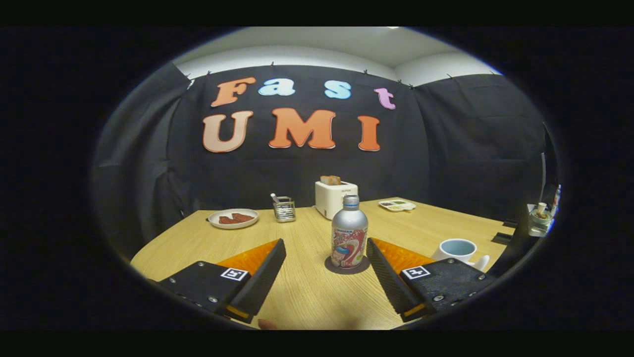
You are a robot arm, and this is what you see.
Query: Give me the range from the camera to the small white tray at pixel (396, 204). Report lengths in cm. Leave out the unit.
Result: 67
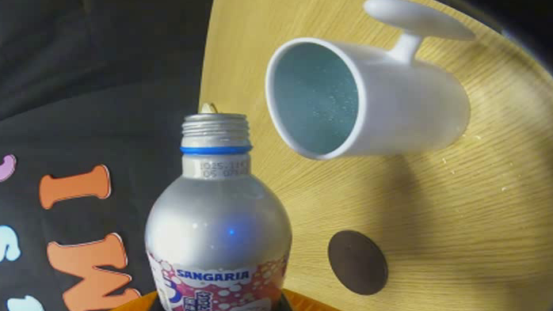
Query: Give me the range from the camera to the bottle at pixel (217, 248). Report lengths in cm. Leave out the unit.
Result: 8
